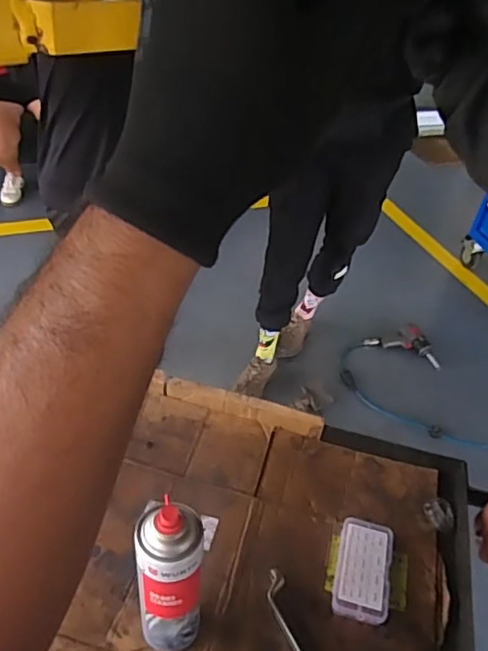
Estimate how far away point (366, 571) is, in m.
0.697
